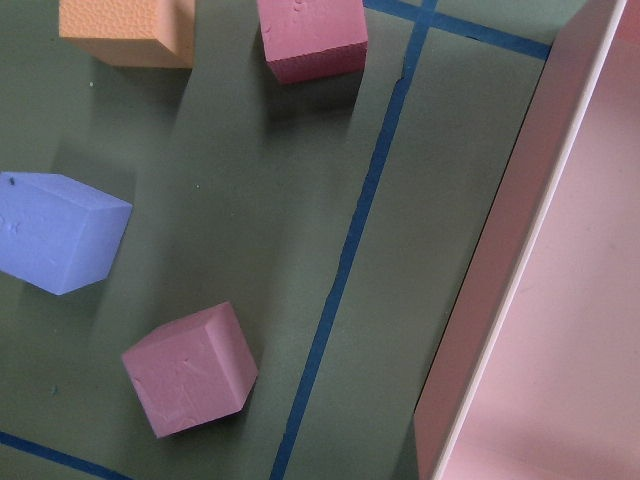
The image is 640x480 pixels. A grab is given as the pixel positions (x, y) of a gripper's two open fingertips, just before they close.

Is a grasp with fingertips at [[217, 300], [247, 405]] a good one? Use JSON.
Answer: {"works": true}

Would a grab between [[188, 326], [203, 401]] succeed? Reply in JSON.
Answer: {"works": false, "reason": "too_narrow"}

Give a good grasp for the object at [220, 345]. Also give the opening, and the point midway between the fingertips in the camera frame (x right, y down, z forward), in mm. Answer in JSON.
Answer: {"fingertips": [[182, 301], [209, 425]], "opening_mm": 90, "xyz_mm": [-86, 87, 319]}

